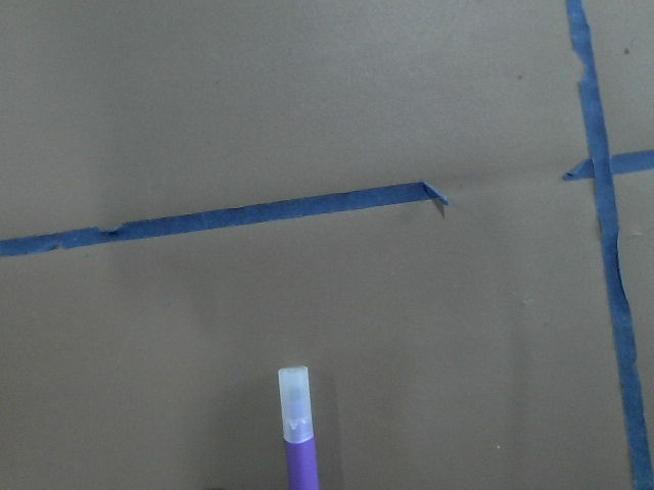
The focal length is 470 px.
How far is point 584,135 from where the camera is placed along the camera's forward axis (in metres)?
0.246

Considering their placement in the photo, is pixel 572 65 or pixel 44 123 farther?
pixel 44 123

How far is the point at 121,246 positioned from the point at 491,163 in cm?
20.8

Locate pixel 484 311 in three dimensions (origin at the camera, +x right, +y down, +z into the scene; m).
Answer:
(0.082, 0.036, 0.248)

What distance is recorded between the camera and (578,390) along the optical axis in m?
0.243

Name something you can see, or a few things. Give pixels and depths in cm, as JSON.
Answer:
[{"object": "purple pen", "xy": [297, 438], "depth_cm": 24.1}]

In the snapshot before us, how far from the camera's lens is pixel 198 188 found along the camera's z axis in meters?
0.262

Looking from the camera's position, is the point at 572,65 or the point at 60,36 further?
the point at 60,36

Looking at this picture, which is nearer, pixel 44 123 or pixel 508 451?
pixel 508 451

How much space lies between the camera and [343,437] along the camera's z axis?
0.253 m

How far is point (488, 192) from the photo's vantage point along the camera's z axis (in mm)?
249

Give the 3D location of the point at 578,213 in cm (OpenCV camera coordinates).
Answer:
(13.0, -1.5, 24.5)

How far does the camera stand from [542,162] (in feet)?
0.811

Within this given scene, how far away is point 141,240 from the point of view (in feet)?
0.868

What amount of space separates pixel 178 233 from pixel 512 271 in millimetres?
182

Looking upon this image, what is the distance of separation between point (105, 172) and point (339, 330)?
0.521 feet

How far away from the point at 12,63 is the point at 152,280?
152mm

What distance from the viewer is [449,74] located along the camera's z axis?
0.827 ft
